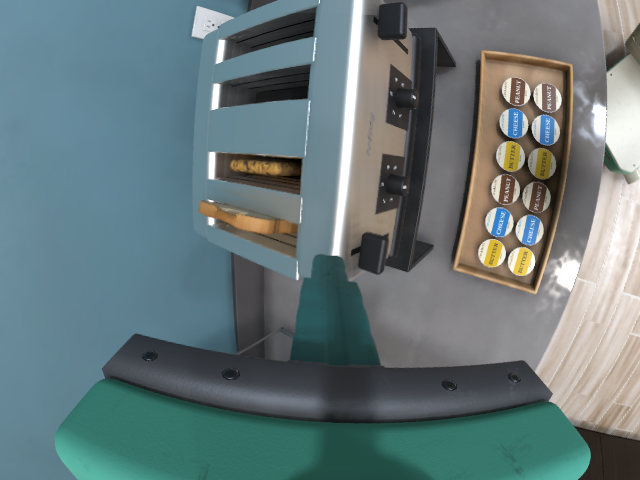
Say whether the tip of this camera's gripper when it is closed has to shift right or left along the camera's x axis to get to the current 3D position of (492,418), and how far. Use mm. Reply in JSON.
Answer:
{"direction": "right", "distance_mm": 37}

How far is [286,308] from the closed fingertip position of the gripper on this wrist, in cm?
56.2

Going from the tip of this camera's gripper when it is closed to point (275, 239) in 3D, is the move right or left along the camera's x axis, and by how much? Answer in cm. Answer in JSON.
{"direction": "left", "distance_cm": 5.4}

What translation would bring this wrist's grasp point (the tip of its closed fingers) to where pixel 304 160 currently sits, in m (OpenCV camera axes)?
(-0.019, -0.091, 0.036)

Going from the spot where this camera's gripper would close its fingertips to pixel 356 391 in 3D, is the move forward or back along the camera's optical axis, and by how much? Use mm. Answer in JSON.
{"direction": "back", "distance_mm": 142}

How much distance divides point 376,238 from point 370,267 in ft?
0.092

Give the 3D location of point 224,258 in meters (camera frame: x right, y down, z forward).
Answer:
(-0.226, 0.044, 0.657)

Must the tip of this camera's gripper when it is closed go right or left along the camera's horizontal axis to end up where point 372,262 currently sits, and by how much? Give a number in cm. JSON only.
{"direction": "right", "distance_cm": 4.2}

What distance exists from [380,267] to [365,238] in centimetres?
2.9

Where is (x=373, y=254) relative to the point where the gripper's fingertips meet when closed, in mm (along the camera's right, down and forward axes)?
(42, -9, 47)

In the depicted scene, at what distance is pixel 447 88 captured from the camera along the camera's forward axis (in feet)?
1.322

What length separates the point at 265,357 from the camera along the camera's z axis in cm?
85.2

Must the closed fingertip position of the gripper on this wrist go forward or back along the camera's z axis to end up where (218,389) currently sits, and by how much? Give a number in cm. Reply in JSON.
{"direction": "back", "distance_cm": 14.7}

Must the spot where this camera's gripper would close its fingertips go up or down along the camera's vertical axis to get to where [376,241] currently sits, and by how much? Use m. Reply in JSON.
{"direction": "up", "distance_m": 0.021}

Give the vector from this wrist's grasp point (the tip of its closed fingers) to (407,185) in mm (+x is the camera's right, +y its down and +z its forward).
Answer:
(83, -77, 72)

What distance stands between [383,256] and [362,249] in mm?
21

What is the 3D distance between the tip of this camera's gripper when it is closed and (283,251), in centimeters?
8.9

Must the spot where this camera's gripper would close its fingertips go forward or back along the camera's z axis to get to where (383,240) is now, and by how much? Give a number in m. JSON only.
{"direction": "forward", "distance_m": 0.040}

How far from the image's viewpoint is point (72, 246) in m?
0.361

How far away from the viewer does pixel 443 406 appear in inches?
2.33
